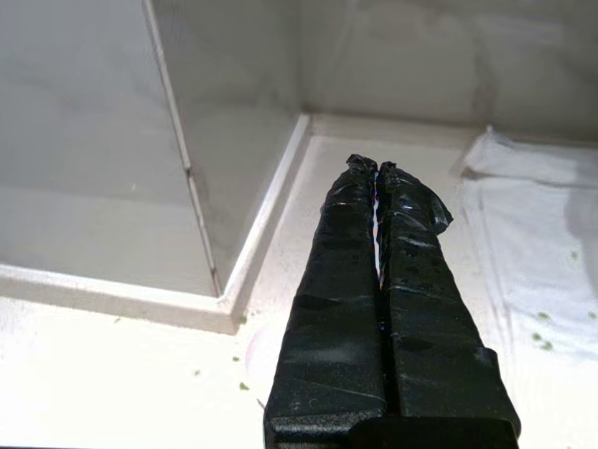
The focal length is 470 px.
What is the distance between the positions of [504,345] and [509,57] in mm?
426

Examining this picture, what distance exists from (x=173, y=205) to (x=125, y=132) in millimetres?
78

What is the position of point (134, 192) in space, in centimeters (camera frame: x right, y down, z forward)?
(-14.7, -2.9, 43.2)

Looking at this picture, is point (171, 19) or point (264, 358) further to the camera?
point (264, 358)

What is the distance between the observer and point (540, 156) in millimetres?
691

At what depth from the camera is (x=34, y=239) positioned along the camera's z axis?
51.8cm

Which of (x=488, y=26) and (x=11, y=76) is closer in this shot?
(x=11, y=76)

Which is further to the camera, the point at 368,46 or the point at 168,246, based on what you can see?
the point at 368,46

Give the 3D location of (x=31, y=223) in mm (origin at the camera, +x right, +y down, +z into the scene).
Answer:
(-274, -2, 499)

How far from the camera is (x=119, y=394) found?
19.17 inches

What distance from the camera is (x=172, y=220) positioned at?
446 mm

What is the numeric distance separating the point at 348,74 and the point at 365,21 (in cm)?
8.8

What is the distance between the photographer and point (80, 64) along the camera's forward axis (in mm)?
352

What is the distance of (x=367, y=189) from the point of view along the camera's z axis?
0.12 meters

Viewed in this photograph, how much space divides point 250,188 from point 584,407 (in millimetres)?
423

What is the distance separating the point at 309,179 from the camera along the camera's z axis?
736 mm

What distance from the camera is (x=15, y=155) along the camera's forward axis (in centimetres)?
43.6

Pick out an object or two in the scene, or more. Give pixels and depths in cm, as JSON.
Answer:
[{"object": "bowl", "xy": [257, 355], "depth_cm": 51.0}]
